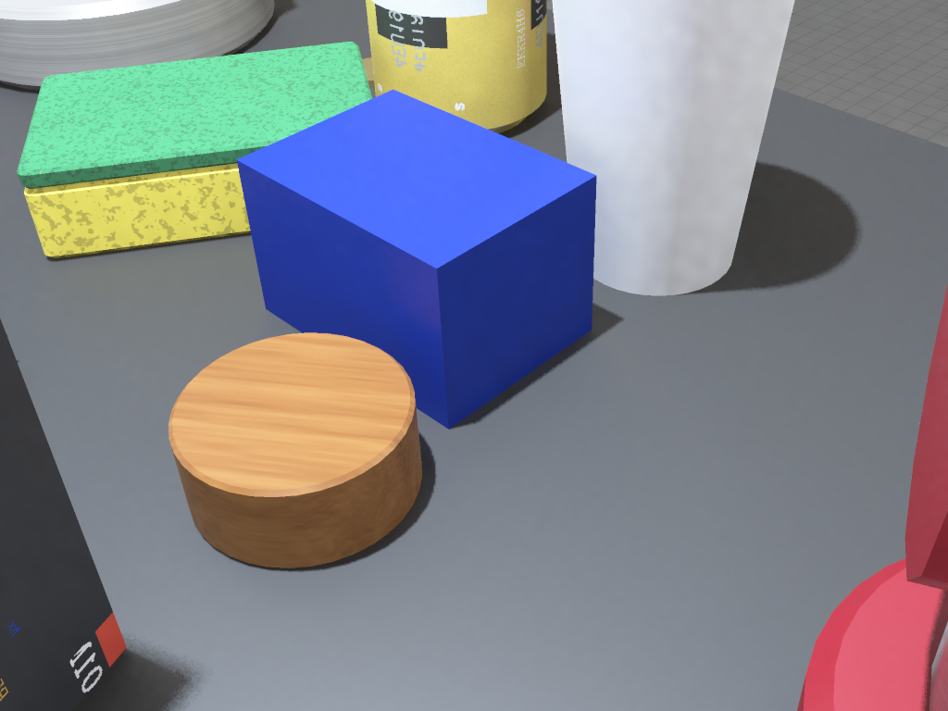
lens-to-spot at column 153, row 503 distance:
26.1 cm
measured distance the block near column 425, row 245 to the spot at column 238, row 94:
13.8 cm
3D distance between the cylinder near column 298, row 449 and the sponge near column 169, row 143:
14.0 cm
range to the sponge near column 169, row 143:
33.5 cm
